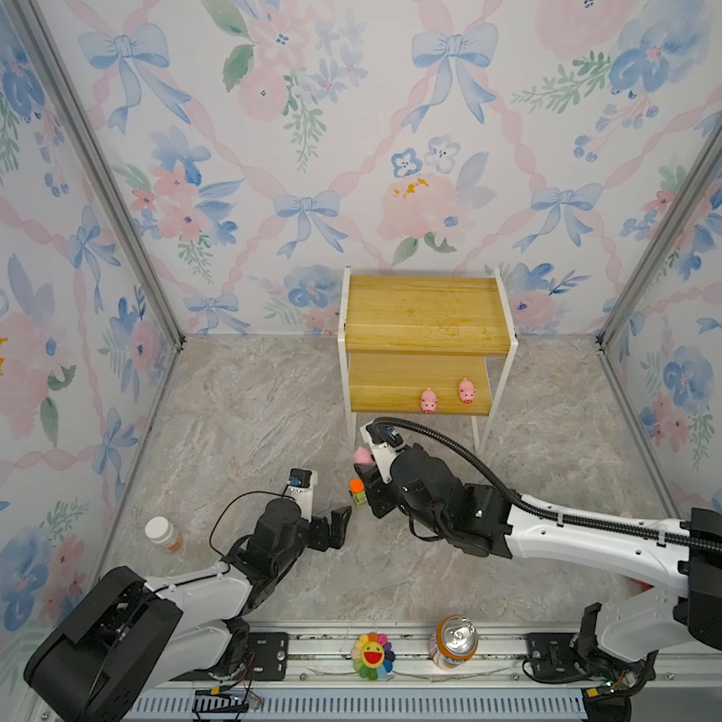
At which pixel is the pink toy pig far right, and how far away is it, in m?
(467, 389), 0.883 m
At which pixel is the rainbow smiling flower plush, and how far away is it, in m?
(373, 655), 0.753 m
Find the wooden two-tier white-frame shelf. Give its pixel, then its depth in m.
(413, 345), 0.759 m
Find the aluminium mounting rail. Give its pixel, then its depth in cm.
(337, 671), 74.7 cm
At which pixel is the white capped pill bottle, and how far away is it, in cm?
(160, 529), 81.9 cm
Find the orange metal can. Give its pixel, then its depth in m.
(455, 639), 0.676 m
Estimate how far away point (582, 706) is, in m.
0.718
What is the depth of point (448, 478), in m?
0.570
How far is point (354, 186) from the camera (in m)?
0.943
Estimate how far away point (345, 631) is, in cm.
78.7
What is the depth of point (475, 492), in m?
0.588
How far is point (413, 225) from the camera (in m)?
1.013
